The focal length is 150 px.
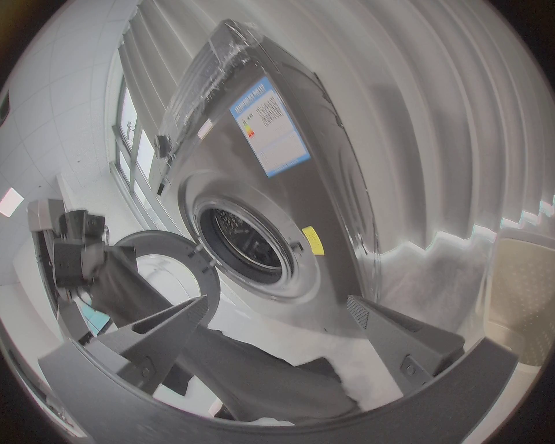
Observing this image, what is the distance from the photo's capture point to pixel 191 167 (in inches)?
10.68

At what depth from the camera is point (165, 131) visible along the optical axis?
247mm

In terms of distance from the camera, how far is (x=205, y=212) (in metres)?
0.39

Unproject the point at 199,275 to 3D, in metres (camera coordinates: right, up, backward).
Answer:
(-0.280, -0.193, -0.483)

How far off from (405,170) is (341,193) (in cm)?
48.6

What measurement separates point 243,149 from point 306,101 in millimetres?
112

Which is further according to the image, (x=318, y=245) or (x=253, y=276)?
(x=253, y=276)

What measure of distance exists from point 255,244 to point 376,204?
0.50 metres

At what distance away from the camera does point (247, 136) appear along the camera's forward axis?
0.18m

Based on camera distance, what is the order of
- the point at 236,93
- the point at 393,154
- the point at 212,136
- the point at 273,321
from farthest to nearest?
the point at 273,321
the point at 393,154
the point at 212,136
the point at 236,93

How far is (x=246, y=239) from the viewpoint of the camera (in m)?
0.58

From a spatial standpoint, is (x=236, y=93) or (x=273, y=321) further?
(x=273, y=321)

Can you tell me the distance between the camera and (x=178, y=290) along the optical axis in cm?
42.3

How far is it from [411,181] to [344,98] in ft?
1.26

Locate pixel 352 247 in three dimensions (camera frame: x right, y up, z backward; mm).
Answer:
(111, -38, -210)

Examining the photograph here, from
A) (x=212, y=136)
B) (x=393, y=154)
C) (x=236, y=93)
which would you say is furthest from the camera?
(x=393, y=154)

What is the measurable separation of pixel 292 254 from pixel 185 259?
1.272ft

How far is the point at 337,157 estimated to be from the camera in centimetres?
22.0

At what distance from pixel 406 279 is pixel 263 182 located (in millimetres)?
674

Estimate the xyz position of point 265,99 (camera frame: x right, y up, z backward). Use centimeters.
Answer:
(-1.4, 14.0, -14.2)

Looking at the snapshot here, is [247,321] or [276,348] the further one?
[247,321]

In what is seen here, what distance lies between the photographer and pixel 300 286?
355mm

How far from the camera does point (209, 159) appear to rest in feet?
0.77
